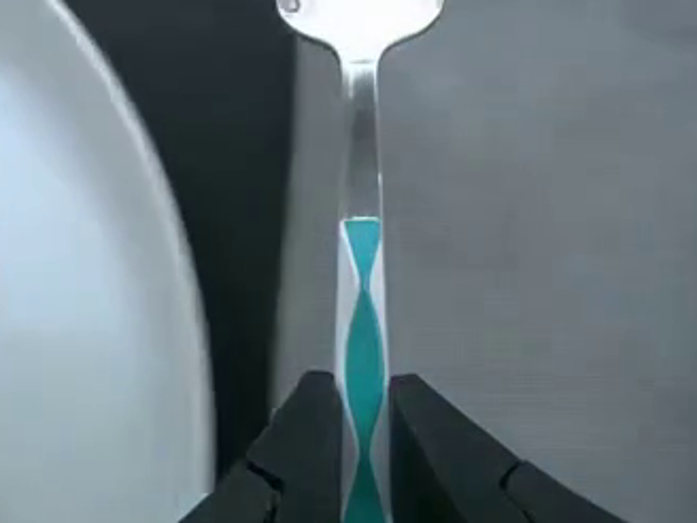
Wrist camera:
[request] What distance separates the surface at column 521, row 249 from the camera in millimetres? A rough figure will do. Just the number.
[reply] 149
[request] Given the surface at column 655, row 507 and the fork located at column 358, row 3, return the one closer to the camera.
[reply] fork located at column 358, row 3
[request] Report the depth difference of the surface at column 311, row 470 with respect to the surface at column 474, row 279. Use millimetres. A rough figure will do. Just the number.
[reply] -76
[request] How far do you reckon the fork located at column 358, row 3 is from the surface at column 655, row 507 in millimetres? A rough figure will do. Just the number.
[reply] 111
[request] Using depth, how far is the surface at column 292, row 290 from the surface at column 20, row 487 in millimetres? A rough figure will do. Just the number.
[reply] 75
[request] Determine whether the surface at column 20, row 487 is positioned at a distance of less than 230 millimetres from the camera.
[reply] Yes.
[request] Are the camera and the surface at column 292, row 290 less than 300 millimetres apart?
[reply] Yes.
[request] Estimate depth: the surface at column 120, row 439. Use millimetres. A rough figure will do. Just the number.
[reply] 146
